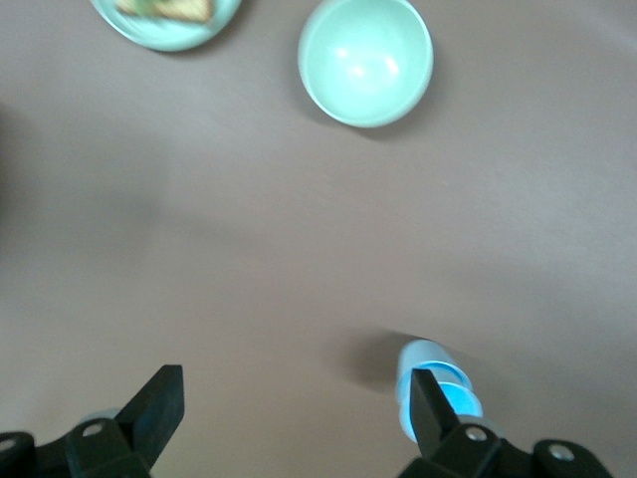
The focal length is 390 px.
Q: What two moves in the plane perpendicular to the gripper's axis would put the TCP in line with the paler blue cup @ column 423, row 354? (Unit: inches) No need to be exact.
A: 5 inches right, 4 inches down
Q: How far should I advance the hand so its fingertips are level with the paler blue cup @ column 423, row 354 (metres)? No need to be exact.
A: 0.28 metres
